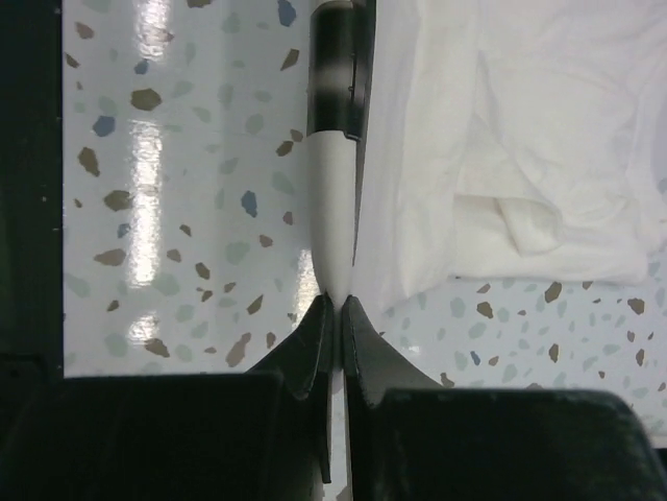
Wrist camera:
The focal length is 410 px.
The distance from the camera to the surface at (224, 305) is 31 cm.
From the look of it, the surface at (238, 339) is 32 cm from the camera.
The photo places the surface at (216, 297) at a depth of 31 cm.
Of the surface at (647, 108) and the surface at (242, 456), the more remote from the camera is the surface at (647, 108).
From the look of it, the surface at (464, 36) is 30 cm from the camera.
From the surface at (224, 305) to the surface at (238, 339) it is 3 cm.
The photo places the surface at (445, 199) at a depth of 32 cm.
